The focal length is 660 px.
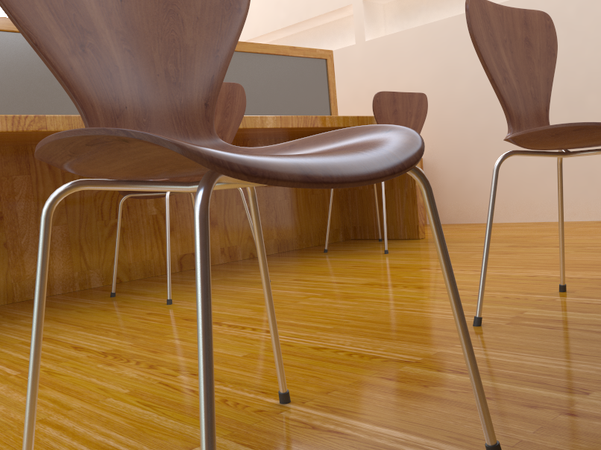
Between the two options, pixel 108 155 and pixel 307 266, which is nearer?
pixel 108 155

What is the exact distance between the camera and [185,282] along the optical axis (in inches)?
97.6

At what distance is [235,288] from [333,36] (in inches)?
122

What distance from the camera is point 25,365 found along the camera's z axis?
1401 mm

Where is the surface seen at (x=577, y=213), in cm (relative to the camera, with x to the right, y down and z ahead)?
(145, -6, 349)

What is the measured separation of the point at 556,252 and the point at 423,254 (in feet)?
1.68

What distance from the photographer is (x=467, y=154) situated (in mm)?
3921

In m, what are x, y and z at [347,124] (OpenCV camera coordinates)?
(0.21, -0.44, 2.93)

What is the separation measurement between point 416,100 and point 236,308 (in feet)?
5.04

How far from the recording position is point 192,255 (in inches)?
114

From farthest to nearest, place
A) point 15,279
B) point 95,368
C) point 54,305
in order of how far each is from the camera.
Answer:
point 15,279 > point 54,305 > point 95,368

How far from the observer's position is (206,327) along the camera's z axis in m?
0.50

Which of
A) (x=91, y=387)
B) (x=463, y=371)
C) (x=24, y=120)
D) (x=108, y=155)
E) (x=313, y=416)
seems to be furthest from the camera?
(x=24, y=120)

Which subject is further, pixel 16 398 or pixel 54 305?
pixel 54 305

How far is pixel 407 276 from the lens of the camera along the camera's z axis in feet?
7.07

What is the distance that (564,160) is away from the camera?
138 inches

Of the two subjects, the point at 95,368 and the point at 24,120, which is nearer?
the point at 95,368

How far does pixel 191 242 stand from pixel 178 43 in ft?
6.78

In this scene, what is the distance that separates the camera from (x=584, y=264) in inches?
81.9

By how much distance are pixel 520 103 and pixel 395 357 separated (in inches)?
25.5

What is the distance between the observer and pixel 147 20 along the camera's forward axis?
842 millimetres

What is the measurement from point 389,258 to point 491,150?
146 centimetres

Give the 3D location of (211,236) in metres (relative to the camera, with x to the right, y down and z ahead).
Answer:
(-0.40, 0.05, 2.96)
